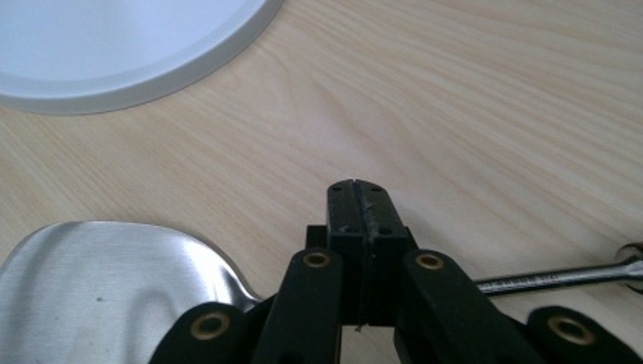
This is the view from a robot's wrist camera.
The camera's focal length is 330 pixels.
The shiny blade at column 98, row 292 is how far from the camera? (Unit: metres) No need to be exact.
0.11 m

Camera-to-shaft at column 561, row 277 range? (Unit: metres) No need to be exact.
0.12 m

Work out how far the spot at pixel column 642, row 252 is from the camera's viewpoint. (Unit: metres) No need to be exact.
0.12 m

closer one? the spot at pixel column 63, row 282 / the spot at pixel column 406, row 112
the spot at pixel column 63, row 282

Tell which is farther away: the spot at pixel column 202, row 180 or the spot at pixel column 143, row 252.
the spot at pixel column 202, row 180

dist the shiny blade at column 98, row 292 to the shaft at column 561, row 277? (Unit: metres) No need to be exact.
0.16 m

